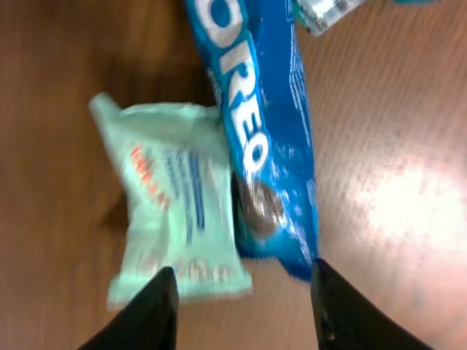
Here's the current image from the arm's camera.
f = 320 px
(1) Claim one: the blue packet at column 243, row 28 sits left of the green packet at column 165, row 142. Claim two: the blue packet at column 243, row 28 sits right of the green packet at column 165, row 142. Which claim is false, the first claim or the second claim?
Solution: the first claim
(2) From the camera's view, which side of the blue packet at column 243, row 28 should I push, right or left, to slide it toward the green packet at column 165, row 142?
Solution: right
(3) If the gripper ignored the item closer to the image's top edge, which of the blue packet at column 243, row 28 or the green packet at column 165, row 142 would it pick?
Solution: the green packet
